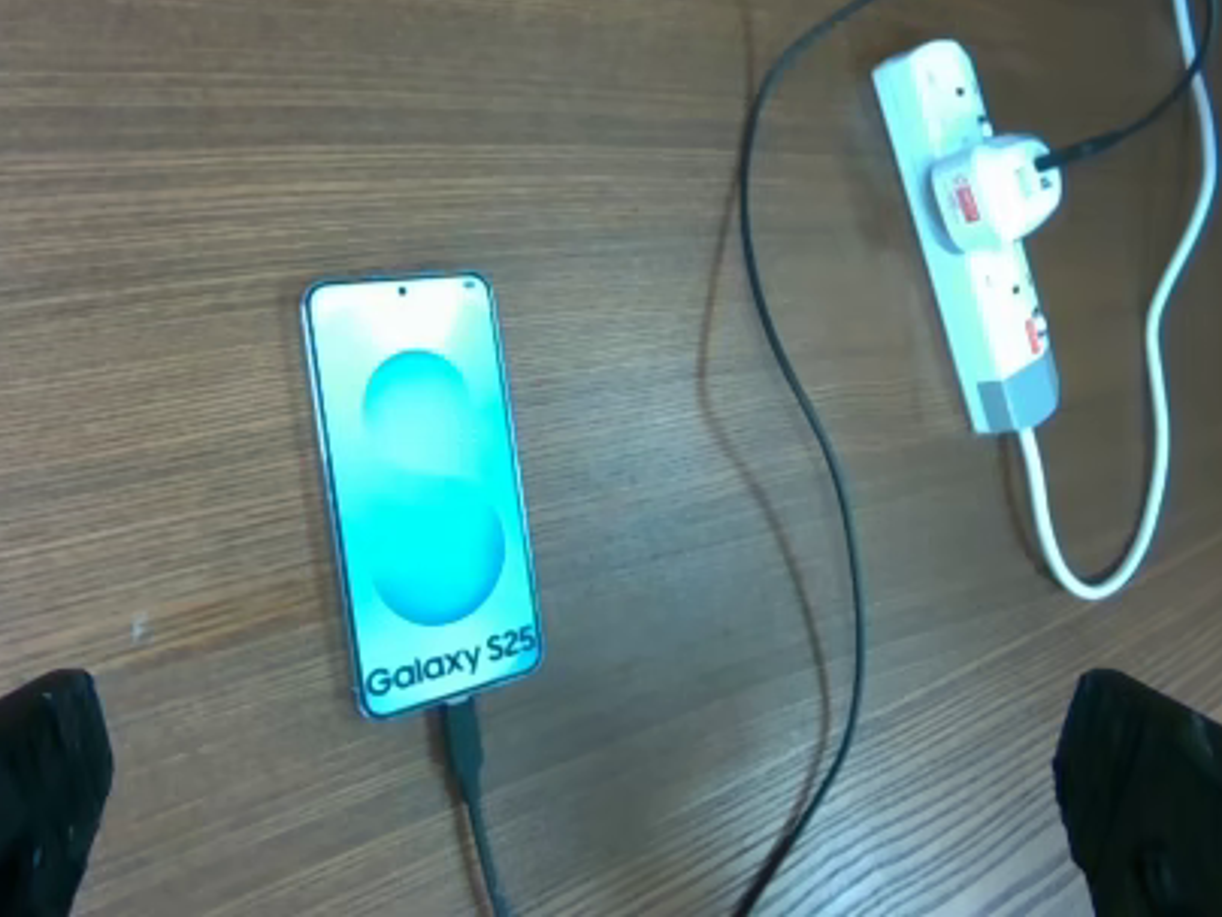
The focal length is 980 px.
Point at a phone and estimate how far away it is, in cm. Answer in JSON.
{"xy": [403, 337], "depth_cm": 33.5}
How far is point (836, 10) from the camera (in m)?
0.494
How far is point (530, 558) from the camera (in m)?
0.359
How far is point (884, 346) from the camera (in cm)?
48.7
